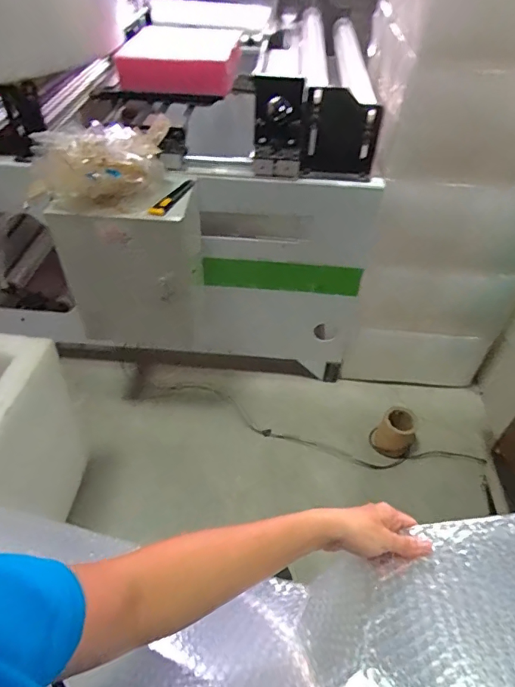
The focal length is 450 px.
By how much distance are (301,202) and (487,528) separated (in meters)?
0.869

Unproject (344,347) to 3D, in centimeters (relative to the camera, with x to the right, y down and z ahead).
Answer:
(28.3, 1.3, 147.4)

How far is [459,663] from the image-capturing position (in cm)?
39.8

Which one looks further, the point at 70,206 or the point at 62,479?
the point at 62,479

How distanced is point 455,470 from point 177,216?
1.066 metres

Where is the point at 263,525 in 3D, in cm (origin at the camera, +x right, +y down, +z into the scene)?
(0.6, 17.8, 44.2)

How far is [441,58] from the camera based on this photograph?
0.920 metres

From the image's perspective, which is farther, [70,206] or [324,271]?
[324,271]

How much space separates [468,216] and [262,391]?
84.9cm

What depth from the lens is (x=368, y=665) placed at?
39.6 centimetres

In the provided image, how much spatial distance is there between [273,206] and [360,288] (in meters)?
0.363

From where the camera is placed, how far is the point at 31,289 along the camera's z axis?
5.040 feet

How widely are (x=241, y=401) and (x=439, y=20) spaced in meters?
1.188

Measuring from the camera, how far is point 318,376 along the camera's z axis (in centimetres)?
155.4

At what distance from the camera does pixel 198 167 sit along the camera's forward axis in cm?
106.7

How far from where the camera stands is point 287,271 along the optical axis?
1310mm

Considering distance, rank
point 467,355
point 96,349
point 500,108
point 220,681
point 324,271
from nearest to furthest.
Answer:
point 220,681, point 500,108, point 324,271, point 467,355, point 96,349

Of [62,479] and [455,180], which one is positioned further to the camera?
[62,479]

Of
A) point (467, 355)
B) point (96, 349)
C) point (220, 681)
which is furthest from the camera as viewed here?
point (96, 349)

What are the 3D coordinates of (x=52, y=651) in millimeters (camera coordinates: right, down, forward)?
(-123, 184, 270)

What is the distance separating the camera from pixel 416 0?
896 millimetres

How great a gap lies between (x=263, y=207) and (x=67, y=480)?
3.189 feet

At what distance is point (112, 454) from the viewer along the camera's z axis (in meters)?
1.407
